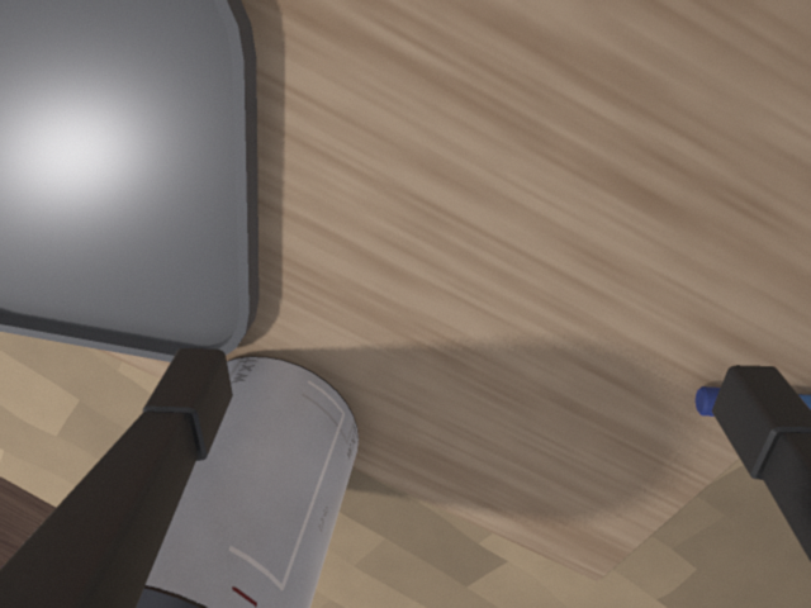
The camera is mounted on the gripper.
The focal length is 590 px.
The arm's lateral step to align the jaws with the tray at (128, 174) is 111 millimetres to the left.
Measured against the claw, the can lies left.
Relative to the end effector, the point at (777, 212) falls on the right.
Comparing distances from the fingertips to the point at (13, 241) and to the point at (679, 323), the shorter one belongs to the point at (679, 323).
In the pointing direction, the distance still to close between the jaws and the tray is 120 millimetres.
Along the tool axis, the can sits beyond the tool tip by 44 millimetres.
